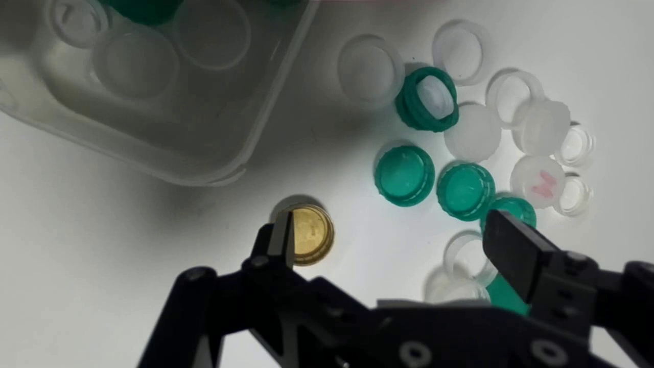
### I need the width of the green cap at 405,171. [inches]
about 1.6 inches

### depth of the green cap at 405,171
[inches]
about 9.3 inches

